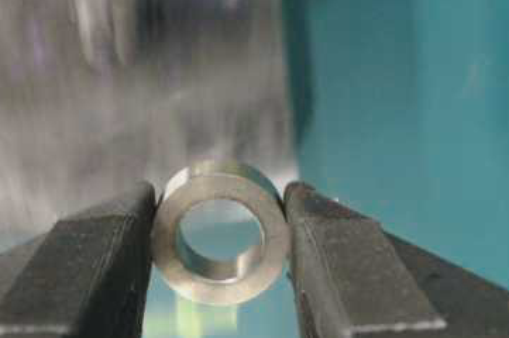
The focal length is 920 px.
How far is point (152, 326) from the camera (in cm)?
25.5
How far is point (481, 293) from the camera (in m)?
0.099
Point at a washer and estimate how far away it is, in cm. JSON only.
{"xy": [203, 279], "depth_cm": 15.7}
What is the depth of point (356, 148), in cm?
24.6
